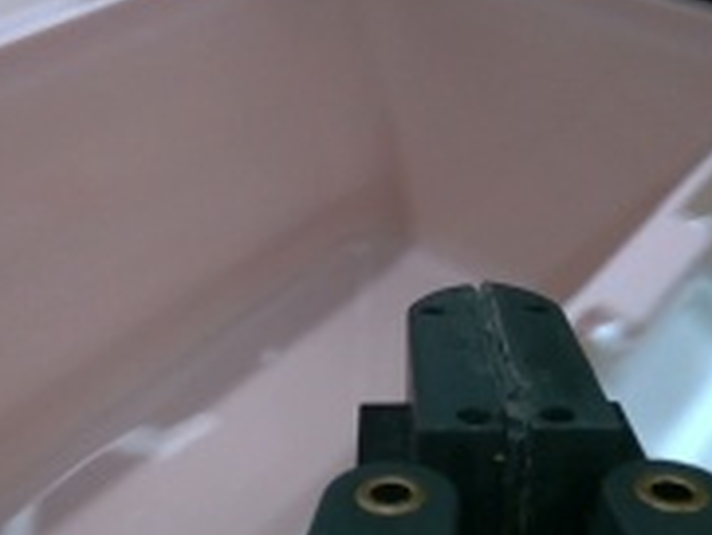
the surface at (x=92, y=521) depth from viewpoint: 246 mm
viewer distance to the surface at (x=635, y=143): 262 mm
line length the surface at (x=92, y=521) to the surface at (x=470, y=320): 180 mm
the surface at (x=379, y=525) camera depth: 67 mm
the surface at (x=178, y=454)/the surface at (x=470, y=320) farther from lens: the surface at (x=178, y=454)
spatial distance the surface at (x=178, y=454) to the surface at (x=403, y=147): 137 mm
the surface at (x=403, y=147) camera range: 321 mm
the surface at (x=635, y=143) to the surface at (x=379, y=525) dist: 221 mm
